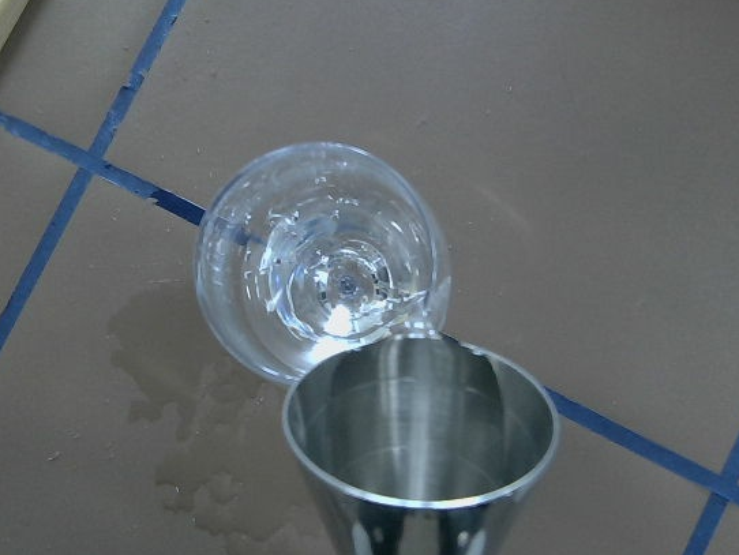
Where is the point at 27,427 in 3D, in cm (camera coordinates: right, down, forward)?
(-19.6, 8.6, 36.2)

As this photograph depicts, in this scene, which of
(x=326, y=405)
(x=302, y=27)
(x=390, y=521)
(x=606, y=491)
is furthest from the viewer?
(x=302, y=27)

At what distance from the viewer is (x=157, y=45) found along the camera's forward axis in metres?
0.373

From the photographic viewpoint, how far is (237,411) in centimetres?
35.7

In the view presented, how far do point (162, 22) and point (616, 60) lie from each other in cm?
26.5

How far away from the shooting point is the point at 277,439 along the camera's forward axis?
35.5cm

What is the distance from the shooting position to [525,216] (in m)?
0.356

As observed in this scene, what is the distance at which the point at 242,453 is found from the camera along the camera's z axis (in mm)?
355

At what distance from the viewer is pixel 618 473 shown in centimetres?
34.4

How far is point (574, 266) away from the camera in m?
0.353

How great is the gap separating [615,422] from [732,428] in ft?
0.203

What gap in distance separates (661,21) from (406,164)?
16.6cm

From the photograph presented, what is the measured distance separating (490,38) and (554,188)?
0.094 metres

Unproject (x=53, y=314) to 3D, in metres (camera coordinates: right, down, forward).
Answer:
(-0.183, 0.021, 0.365)

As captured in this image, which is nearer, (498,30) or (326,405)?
(326,405)

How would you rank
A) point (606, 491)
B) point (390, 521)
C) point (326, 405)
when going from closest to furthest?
point (390, 521) → point (326, 405) → point (606, 491)

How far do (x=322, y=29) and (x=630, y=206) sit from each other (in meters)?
0.203

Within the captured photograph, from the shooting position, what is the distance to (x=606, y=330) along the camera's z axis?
0.350m

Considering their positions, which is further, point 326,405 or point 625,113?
point 625,113

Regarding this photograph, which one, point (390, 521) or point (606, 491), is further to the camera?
point (606, 491)

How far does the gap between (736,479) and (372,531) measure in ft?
0.865

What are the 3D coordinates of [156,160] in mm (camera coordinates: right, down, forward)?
(-125, -69, 368)

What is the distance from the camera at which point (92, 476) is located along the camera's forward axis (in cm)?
35.9
